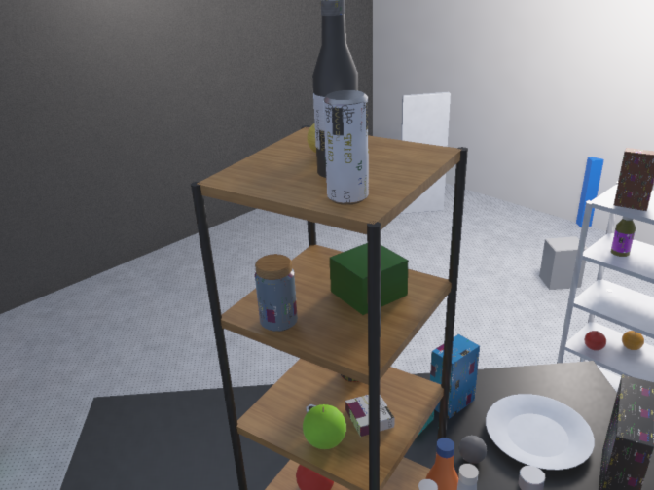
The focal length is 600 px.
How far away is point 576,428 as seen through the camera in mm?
1365

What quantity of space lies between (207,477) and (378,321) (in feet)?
2.384

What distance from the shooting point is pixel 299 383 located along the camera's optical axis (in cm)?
116.3

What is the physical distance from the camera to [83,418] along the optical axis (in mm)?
2440

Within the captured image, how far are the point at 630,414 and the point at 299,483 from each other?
63.3 centimetres

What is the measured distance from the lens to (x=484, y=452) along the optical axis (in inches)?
50.23

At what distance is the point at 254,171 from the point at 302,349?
0.894 feet

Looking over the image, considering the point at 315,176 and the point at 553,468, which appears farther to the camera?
the point at 553,468

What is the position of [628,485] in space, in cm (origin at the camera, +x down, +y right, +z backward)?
(43.7, 54.5, -112.3)

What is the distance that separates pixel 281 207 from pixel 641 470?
0.824 meters

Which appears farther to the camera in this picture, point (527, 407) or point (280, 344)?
point (527, 407)

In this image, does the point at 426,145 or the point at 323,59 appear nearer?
the point at 323,59

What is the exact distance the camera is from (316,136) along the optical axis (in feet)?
2.714

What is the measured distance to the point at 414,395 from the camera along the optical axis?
112.7 centimetres

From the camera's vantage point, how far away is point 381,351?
34.35 inches

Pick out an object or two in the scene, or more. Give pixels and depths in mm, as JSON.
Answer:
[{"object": "plate", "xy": [539, 432], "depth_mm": 1368}, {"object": "box", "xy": [361, 414], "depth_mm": 1053}]

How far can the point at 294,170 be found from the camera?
2.866 ft

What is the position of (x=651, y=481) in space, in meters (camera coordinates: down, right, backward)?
(0.478, 0.653, -1.252)
